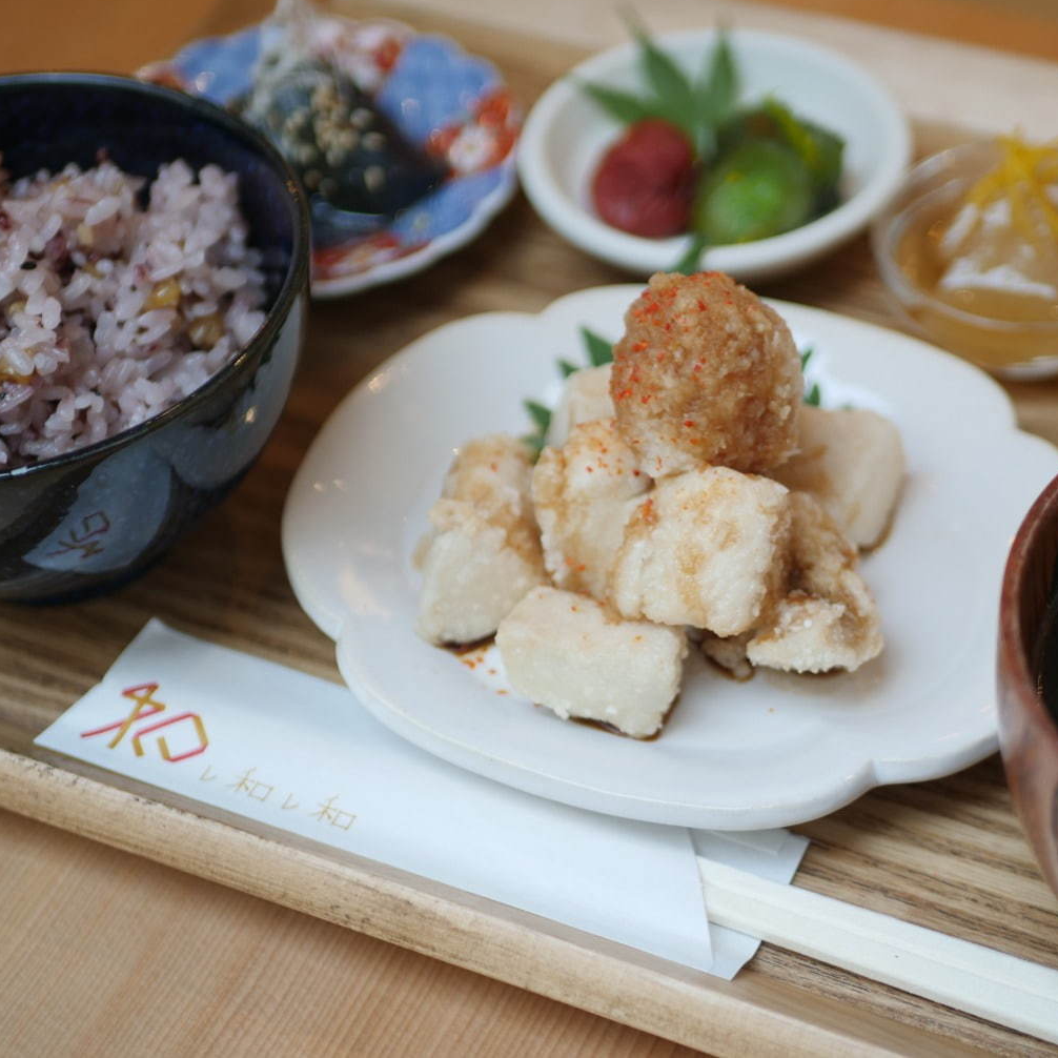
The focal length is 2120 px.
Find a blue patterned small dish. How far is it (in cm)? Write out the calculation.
Position in the image: (416, 105)
Edges: (211, 36), (502, 206)
Size in the image = sqrt((502 - 211)**2 + (206 - 36)**2) = 337 px
Physical size ~ 9.4 cm
Depth = focal length * physical size / size in the image = 2120 * 9.4 / 337 = 59.1 cm
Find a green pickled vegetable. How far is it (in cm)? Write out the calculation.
Position in the image: (752, 194)
Edges: (694, 221), (808, 170)
Size in the image = sqrt((808 - 694)**2 + (221 - 170)**2) = 125 px
Physical size ~ 3.3 cm
Depth = focal length * physical size / size in the image = 2120 * 3.3 / 125 = 56.0 cm
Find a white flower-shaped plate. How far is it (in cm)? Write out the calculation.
Position in the image: (713, 716)
Edges: (284, 546), (991, 615)
Size in the image = sqrt((991 - 284)**2 + (615 - 546)**2) = 710 px
Physical size ~ 15.3 cm
Depth = focal length * physical size / size in the image = 2120 * 15.3 / 710 = 45.7 cm
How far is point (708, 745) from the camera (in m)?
0.434
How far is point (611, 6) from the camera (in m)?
0.655
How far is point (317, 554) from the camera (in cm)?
46.4
